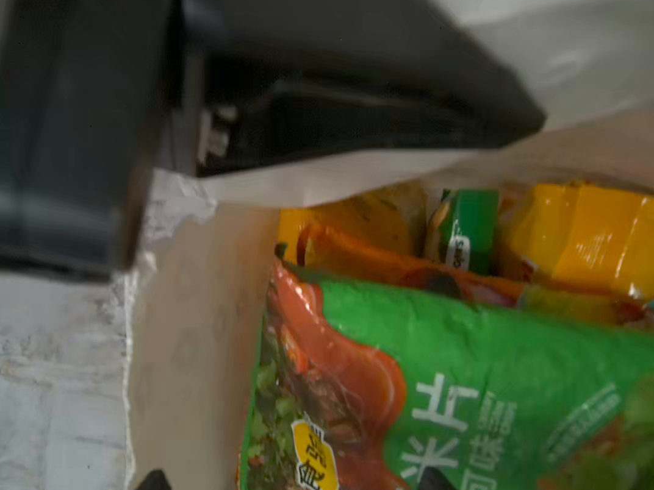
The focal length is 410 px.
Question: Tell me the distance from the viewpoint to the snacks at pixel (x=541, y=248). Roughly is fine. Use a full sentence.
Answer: The snacks at pixel (x=541, y=248) lies at roughly 17 cm from the camera.

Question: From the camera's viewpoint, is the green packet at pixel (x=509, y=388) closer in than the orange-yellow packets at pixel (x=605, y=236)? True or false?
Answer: True

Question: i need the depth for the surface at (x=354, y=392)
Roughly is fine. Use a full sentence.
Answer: The surface at (x=354, y=392) appears at a camera distance of 12 cm.

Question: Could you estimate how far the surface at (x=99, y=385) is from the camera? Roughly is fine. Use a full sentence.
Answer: The distance from the camera to the surface at (x=99, y=385) is 37 cm.

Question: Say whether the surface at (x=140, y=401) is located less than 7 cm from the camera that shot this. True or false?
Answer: False

